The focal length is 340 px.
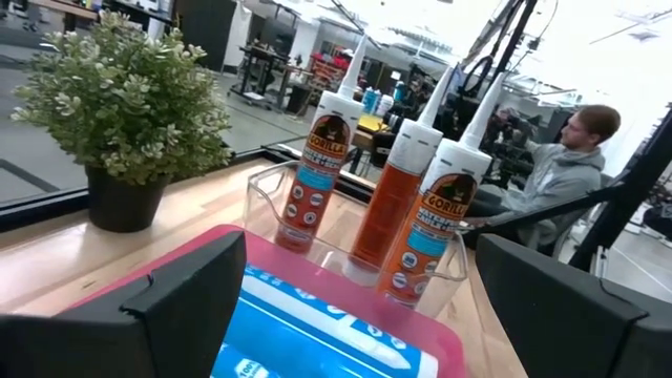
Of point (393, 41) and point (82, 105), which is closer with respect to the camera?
point (82, 105)

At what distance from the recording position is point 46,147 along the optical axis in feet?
7.358

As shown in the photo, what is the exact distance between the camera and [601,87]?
14.286ft

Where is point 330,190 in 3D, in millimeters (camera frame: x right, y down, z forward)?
(-10, -2, 410)

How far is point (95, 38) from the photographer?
30.5 cm

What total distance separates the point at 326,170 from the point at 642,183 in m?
0.627

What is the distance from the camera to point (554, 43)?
180.49 inches

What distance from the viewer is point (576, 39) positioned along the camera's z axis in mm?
4448

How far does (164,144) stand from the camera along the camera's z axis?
30.7cm

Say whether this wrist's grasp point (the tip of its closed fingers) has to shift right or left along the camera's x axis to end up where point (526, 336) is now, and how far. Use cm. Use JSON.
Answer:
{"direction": "right", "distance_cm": 3.7}

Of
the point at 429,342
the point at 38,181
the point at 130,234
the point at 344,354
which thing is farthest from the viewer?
the point at 38,181

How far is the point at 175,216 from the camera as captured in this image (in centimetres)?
45.8

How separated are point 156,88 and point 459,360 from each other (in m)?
0.365

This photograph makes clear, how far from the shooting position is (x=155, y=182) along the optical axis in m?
0.376

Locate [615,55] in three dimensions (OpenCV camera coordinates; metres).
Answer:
(3.502, -1.726, 4.246)

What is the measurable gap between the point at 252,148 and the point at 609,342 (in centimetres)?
78.6

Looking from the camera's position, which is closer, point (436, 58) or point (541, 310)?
point (541, 310)

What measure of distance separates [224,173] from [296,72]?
4.903 m

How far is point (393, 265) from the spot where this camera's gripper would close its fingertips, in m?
0.254

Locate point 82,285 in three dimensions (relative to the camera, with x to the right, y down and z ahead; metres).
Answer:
(-0.231, 0.084, 0.303)

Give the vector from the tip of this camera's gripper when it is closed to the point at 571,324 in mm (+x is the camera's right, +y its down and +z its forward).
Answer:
(39, 9, -39)

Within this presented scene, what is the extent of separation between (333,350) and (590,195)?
25.38 inches

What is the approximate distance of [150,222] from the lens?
415 millimetres

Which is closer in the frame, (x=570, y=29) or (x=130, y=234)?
(x=130, y=234)

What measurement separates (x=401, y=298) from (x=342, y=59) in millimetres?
5180

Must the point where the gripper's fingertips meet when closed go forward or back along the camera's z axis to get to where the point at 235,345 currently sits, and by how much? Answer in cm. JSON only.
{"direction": "forward", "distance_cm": 14.6}

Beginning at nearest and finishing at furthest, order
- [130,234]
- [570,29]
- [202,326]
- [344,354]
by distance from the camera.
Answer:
[202,326], [344,354], [130,234], [570,29]
